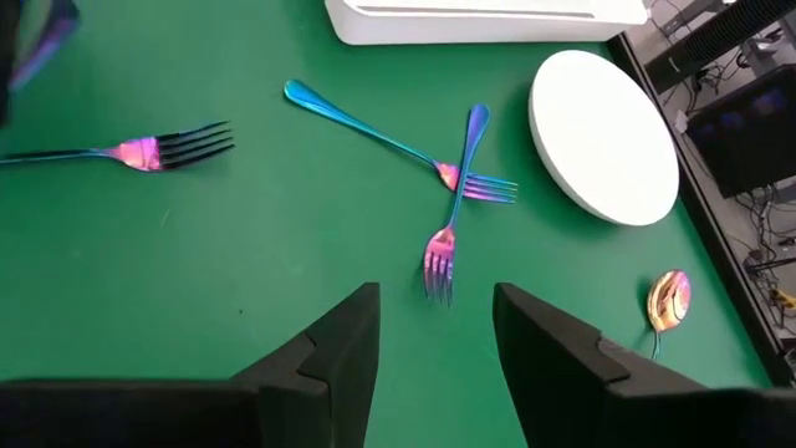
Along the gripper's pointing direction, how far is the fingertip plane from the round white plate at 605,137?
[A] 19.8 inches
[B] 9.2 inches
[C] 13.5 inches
C
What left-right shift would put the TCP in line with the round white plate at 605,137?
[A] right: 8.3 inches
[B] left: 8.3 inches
A
